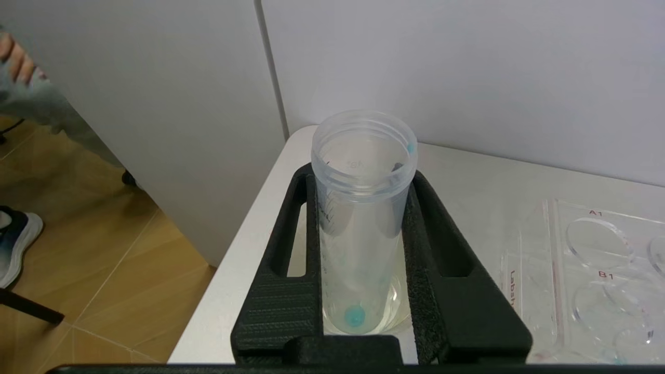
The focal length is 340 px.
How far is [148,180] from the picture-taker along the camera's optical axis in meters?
0.723

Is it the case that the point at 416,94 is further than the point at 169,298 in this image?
No

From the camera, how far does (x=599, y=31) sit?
0.672 feet

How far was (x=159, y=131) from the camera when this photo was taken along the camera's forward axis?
0.529 meters

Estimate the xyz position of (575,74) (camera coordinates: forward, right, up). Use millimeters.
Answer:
(229, 170, 76)

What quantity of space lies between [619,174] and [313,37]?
0.277 meters

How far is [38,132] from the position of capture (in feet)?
5.338

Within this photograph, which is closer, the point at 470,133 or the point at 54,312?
the point at 470,133

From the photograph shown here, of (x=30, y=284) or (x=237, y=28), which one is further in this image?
(x=30, y=284)

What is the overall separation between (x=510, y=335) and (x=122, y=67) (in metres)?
0.519

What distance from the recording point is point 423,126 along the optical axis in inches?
12.34

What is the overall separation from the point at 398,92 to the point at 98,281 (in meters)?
1.246

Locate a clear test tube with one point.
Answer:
(363, 217)

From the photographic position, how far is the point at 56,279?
3.757 feet

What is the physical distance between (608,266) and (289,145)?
278mm

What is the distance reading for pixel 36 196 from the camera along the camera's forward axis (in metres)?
1.397

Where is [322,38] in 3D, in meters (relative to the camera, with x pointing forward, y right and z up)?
(0.275, -0.005, 0.120)

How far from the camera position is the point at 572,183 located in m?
0.272
